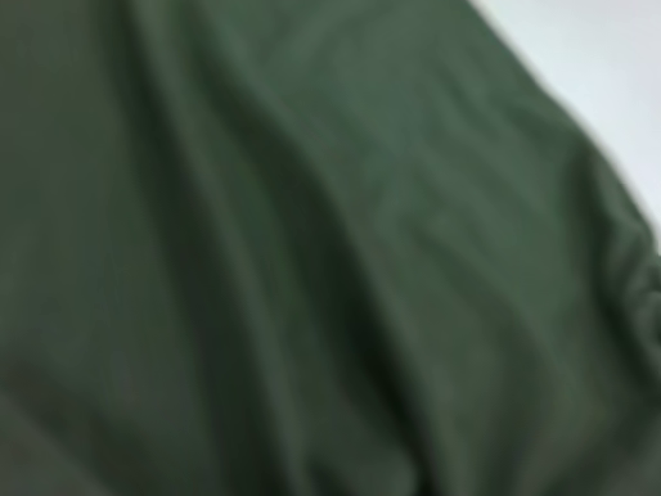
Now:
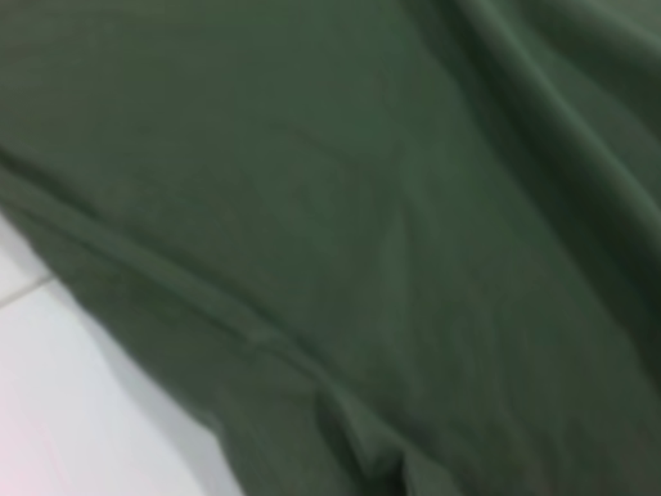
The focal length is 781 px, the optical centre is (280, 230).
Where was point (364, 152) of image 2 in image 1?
[17, 156]
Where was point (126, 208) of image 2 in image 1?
out of view
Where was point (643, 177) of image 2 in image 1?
[246, 225]
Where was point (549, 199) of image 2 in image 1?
[169, 229]
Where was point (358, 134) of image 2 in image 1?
[15, 139]
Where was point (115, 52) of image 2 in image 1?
out of view
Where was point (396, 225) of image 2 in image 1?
[30, 228]
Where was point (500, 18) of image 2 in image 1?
[168, 68]
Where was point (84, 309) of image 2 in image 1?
out of view
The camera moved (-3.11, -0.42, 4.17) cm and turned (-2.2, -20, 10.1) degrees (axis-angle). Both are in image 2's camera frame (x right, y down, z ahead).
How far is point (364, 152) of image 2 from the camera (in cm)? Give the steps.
Match in image 1: (17, 156)
Lens distortion: small
Corrected for the turn = (17, 156) rotated by (2.2, 20, -10.1) degrees = (286, 152)
Parallax in x = 286 - 364 = -78 px
Pixels from centre = 286 - 280 = 6 px
Depth = (focal length * move right - pixels from centre * move ahead) / parallax = (781 * (-3.11) - 6 * 4.17) / (-78) = (-2428.91 - 25.02) / (-78) = -2453.93 / (-78) = 31.5 cm
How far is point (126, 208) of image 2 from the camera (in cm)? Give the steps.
Match in image 1: out of view, so can't triangulate
Estimated depth: about 32.6 cm
